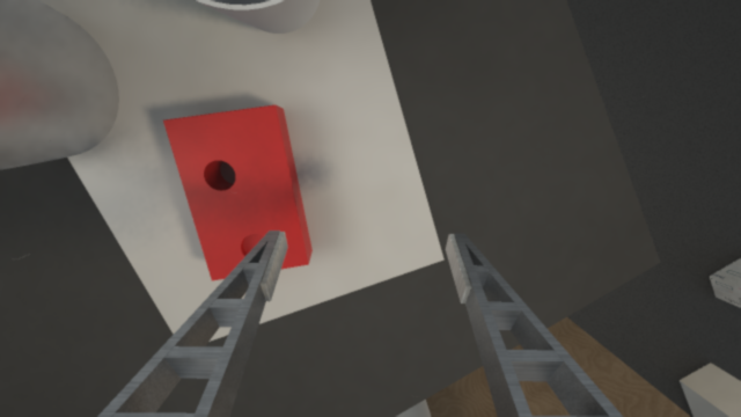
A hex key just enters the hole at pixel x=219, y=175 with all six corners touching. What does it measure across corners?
0.7 inches
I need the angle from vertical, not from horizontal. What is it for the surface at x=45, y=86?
4°
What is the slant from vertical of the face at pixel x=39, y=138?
4°
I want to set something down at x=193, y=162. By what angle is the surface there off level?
0°
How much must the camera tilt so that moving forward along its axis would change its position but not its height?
75°
